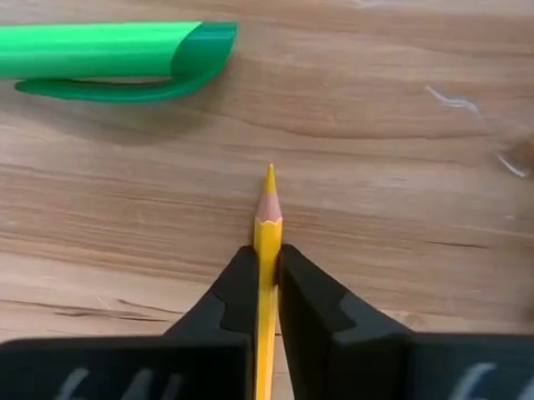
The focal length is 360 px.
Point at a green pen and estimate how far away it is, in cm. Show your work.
Pixel: (159, 45)
Endpoints: (55, 24), (56, 96)
Span in the image = √((56 - 55)² + (96 - 24)²) = 72 px
True span ≈ 1.7 cm
Depth = focal length × true span / span in the image = 360 × 1.7 / 72 = 8.5 cm
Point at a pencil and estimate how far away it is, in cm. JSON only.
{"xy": [268, 217], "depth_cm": 10.2}
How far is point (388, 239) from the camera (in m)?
0.11
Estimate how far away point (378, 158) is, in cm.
9.8
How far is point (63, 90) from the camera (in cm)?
9.2
